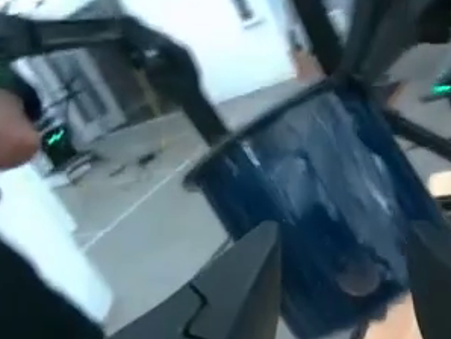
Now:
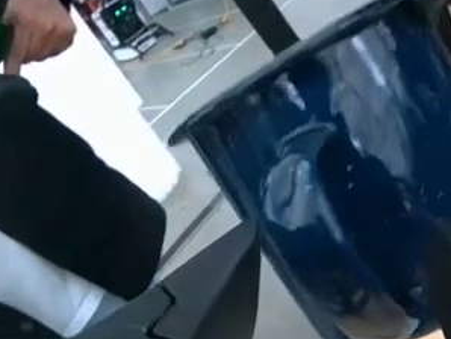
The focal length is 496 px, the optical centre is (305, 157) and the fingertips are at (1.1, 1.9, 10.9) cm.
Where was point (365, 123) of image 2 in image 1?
[330, 172]
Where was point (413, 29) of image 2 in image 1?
[357, 102]
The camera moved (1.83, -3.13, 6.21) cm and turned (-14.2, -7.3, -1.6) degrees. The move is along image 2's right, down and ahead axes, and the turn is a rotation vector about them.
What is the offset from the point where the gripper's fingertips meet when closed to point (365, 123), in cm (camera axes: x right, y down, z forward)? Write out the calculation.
Same point in image 1: (330, 172)
Lens distortion: small
Without the rotation = (330, 172) rotated by (14.2, 7.3, 1.6) degrees = (397, 48)
Shift in y = 48 - 123 = -75 px
Pixels from centre = 48 - 157 = -109 px
Depth = (focal length * move down - pixels from centre * move ahead) / shift = (496 * (-3.13) - (-109) * 6.21) / (-75) = (-1552.48 - (-676.89)) / (-75) = -875.59 / (-75) = 11.7 cm
Right of the camera = (x - centre x) * depth / focal length = (365 - 305) * 11.7 / 496 = 1.4 cm
Down from the camera = (y - centre y) * depth / focal length = (123 - 157) * 11.7 / 496 = -0.8 cm
From the fingertips = (right, down, depth) - fingertips = (1.4, -0.8, 11.7) - (1.1, 1.9, 10.9) = (0.3, -2.7, 0.8) cm
Between the fingers? no
